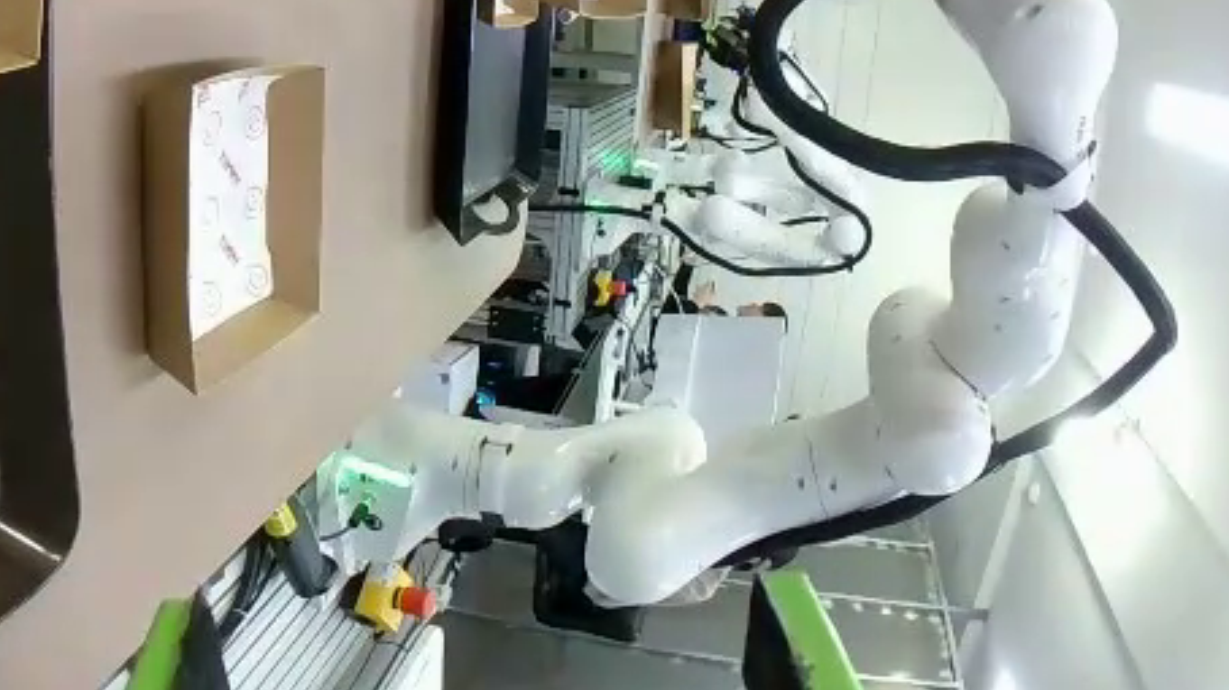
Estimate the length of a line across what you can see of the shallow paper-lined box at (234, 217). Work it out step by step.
Physical size ≈ 15.2 cm
Endpoints: (234, 71), (234, 372)
Size in pixels = 372 − 71 = 301 px
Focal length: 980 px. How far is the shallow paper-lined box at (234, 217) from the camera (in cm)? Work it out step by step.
Distance from the camera = focal length × physical size ÷ size in pixels = 980 × 15.2 ÷ 301 = 49.5 cm
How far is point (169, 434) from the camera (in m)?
0.47
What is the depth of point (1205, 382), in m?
2.46
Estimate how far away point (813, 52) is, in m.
4.24
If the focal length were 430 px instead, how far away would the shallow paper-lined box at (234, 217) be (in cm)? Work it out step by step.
Distance from the camera = focal length × physical size ÷ size in pixels = 430 × 15.2 ÷ 301 = 21.7 cm
